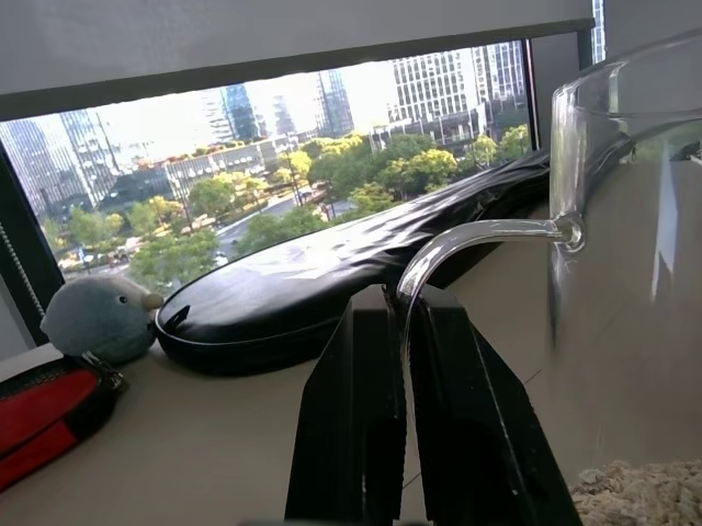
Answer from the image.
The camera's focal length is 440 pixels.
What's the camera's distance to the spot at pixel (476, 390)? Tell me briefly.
From the lens, the spot at pixel (476, 390) is about 6.4 cm away.
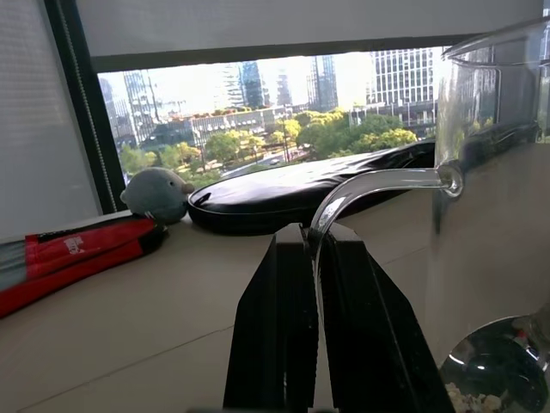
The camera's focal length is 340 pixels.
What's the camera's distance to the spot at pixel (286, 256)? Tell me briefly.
From the lens, the spot at pixel (286, 256) is about 7.5 cm away.
